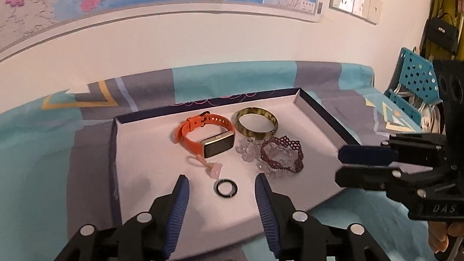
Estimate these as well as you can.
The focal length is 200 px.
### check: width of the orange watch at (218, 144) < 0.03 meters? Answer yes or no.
no

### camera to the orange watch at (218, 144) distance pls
approx. 22.5 centimeters

